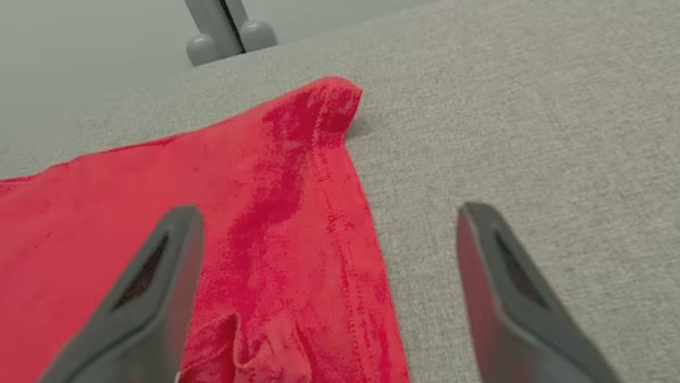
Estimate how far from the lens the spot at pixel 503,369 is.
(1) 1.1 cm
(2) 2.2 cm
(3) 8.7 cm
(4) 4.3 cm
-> (3) 8.7 cm
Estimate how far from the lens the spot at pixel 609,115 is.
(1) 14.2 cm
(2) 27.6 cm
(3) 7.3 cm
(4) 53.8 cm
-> (2) 27.6 cm
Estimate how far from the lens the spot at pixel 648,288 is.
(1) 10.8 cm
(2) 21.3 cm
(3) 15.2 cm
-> (2) 21.3 cm
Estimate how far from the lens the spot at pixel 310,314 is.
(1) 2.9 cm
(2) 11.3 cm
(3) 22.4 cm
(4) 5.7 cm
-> (3) 22.4 cm
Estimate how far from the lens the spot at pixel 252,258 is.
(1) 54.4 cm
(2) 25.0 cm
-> (2) 25.0 cm
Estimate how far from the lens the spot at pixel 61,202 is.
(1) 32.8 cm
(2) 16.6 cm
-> (1) 32.8 cm
